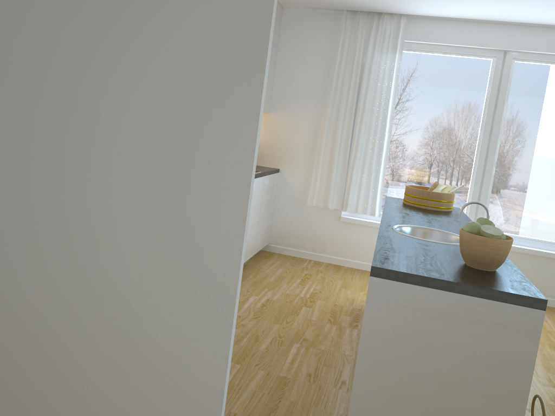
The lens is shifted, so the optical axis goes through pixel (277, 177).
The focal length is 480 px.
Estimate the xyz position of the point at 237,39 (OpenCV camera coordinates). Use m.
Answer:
(-0.08, -0.26, 0.92)

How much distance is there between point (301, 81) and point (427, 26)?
4.61 ft

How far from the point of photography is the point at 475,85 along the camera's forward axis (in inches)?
193

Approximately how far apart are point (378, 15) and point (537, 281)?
3.14 meters

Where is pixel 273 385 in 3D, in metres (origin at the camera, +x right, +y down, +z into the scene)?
(-0.02, 1.15, 2.65)

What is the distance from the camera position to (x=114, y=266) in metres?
1.02

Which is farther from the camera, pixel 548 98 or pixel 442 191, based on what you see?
pixel 548 98

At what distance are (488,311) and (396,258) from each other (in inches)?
15.3

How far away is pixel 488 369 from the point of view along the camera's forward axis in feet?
5.59

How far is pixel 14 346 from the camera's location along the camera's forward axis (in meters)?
1.10

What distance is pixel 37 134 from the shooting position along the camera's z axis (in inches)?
41.0

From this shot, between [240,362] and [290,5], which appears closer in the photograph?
[240,362]

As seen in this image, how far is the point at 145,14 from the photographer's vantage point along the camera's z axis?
959mm

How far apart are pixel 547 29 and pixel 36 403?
512 cm

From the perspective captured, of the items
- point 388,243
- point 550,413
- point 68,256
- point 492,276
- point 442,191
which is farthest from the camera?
point 442,191

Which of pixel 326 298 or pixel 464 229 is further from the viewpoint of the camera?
pixel 326 298

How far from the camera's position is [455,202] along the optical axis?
198 inches

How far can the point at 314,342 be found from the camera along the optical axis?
3259 mm

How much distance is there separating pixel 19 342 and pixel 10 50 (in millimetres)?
654

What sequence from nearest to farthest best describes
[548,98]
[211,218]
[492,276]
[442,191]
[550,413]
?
[211,218]
[492,276]
[550,413]
[442,191]
[548,98]

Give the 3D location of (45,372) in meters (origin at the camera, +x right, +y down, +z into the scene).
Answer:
(-0.52, 0.44, 1.08)

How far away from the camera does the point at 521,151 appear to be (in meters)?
4.84

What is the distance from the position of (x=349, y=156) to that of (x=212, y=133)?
14.0 ft
